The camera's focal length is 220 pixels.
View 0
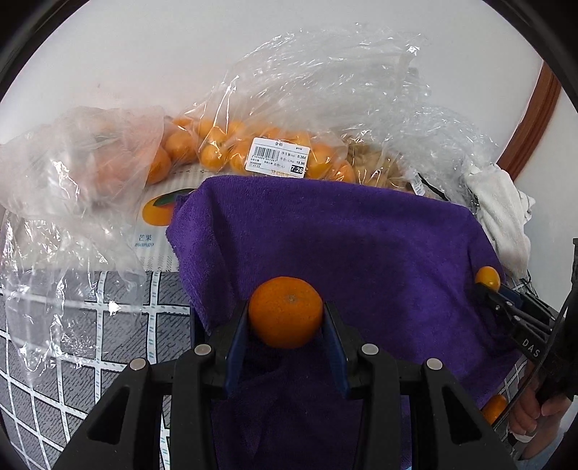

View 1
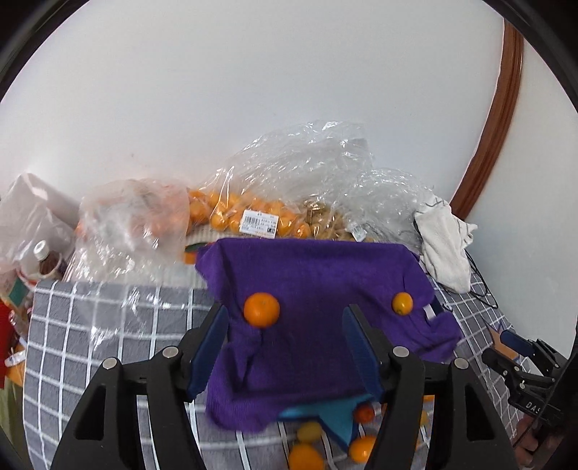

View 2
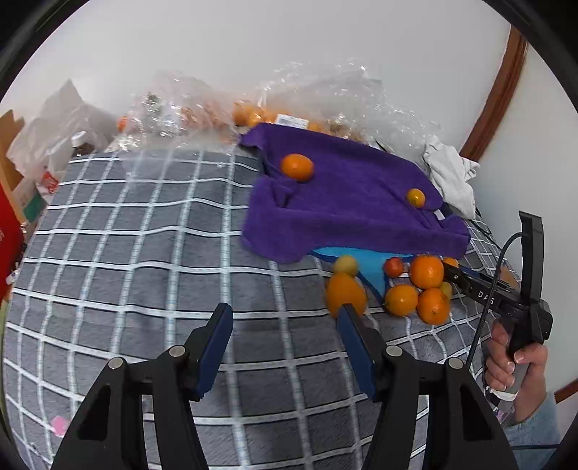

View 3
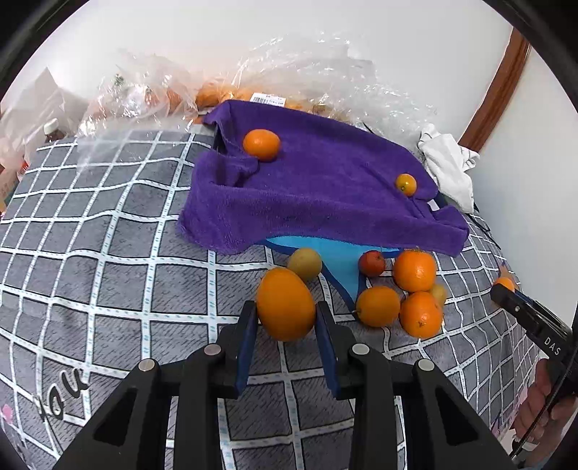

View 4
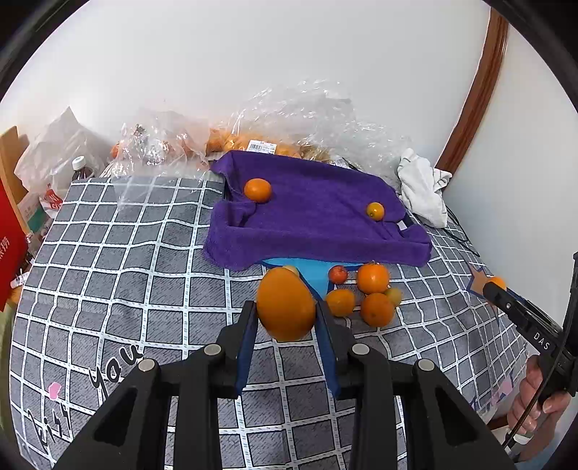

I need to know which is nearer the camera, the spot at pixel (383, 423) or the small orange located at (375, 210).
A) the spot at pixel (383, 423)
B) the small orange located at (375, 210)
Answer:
A
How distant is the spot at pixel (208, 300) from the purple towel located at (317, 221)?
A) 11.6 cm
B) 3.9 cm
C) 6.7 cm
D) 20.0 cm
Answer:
D
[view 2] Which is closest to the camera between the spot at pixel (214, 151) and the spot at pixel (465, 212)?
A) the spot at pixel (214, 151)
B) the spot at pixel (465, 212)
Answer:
A
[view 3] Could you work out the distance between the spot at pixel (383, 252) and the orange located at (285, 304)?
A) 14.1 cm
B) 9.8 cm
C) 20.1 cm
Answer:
A
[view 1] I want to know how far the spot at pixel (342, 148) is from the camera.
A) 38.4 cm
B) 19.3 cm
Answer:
A
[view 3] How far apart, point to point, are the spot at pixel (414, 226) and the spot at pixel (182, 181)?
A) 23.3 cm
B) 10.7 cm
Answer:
A
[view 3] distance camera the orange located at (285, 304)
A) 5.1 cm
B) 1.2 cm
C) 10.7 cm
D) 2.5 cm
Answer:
C
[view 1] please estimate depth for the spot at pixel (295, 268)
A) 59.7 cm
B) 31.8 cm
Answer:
B
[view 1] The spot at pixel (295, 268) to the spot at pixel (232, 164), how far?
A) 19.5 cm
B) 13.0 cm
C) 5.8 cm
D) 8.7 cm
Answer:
A
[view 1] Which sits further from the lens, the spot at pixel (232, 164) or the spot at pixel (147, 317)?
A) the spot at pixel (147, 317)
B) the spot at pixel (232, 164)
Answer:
B
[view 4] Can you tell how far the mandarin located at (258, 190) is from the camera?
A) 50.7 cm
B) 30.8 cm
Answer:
B
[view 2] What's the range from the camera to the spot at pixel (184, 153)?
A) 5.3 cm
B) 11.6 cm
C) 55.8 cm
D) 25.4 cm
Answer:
D
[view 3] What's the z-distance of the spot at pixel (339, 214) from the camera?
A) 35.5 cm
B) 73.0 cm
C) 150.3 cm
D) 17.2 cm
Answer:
D
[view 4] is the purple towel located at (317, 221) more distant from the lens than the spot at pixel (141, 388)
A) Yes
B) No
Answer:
A
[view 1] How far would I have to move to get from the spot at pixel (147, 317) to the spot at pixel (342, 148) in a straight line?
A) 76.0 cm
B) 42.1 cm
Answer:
B
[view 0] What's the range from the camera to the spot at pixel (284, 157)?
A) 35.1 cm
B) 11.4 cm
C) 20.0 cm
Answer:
C
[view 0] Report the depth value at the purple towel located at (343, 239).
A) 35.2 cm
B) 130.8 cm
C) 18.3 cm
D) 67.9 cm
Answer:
C
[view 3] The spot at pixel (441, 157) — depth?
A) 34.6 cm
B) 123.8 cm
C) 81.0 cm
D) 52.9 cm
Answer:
A
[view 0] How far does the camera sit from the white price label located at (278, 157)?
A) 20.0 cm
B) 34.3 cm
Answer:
A
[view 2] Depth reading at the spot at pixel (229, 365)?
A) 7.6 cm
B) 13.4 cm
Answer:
B
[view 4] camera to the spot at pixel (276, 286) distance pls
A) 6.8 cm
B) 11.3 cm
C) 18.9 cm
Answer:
B
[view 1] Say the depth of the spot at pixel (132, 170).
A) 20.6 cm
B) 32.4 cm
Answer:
B
